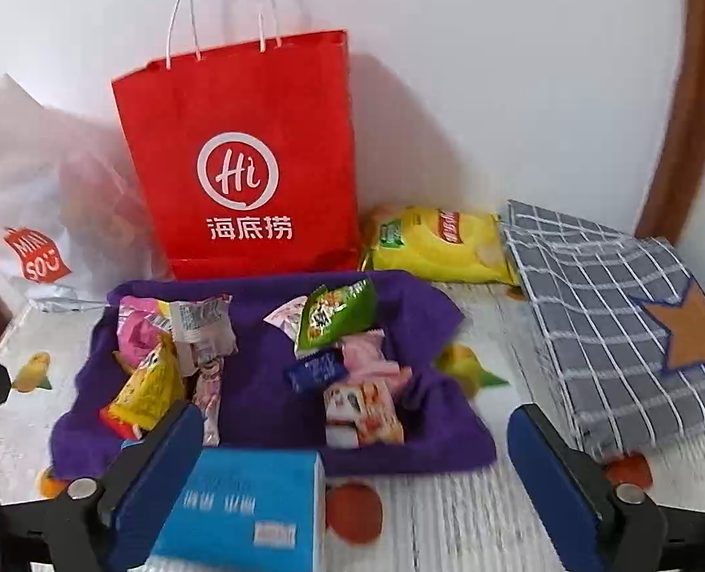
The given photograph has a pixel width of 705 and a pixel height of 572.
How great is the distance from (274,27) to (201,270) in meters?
0.290

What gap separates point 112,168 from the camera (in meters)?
0.429

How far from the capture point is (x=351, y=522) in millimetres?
268

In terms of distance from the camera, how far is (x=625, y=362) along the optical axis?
0.332 m

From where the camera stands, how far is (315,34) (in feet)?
1.210

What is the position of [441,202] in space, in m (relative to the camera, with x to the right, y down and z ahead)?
(0.118, -0.111, 0.525)

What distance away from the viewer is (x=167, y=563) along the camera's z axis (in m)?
0.235

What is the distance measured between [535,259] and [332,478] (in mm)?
305

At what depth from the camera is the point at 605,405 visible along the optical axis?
0.960ft

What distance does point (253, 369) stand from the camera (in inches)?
14.94

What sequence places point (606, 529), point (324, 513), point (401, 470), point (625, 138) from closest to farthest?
point (606, 529) → point (324, 513) → point (401, 470) → point (625, 138)

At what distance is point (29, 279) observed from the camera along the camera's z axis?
0.409m

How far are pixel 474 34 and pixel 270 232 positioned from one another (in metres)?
0.317

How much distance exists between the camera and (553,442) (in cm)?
8.4

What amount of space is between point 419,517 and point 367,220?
14.12 inches

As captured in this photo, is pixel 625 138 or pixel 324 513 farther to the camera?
pixel 625 138

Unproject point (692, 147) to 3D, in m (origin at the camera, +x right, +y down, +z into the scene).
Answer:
(0.469, -0.195, 0.392)

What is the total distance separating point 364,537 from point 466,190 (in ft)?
1.396

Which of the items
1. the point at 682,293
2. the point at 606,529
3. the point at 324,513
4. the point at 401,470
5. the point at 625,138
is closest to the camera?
the point at 606,529

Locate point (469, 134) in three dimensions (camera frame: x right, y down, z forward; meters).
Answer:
(0.143, -0.187, 0.462)

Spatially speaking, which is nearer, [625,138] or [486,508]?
[486,508]

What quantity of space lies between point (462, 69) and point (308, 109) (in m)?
0.206
